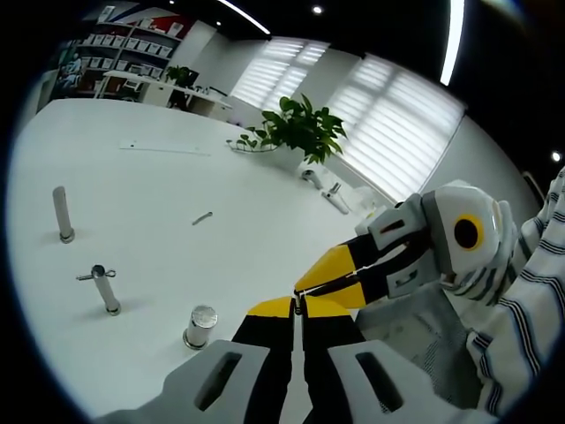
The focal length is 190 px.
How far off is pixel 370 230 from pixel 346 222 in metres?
0.629

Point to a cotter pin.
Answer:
(95,275)

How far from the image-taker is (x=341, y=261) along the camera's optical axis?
12.6 cm

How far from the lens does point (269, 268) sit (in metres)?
0.289

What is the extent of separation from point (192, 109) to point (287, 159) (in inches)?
131.45

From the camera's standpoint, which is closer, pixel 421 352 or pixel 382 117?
pixel 421 352

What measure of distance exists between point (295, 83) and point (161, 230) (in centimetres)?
332.8

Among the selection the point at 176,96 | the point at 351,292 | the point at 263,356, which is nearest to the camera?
the point at 263,356

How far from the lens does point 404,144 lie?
1991 millimetres

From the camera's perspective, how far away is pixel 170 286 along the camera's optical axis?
16.4 centimetres

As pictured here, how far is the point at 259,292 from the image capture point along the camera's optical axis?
23.7 cm

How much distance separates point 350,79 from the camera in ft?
7.130

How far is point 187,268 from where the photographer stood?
19.8cm

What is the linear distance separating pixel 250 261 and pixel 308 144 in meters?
0.644

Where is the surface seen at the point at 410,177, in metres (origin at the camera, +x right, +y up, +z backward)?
(1.456, 0.481, -2.023)

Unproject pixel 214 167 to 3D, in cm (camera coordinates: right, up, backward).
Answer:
(-22.1, 13.3, -46.9)

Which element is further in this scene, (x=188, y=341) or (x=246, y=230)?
(x=246, y=230)

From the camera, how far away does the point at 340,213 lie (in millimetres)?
805
